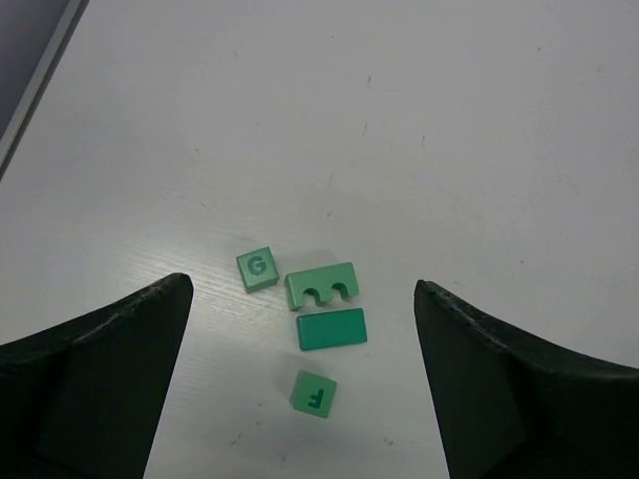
how far away is the surface at (17,331) from the surface at (606,229) Answer: about 58 cm
How far is the surface at (349,429) from the surface at (353,3)? Answer: about 44 cm
Identify the one closer to the camera: the surface at (353,3) or the surface at (17,331). Answer: the surface at (17,331)
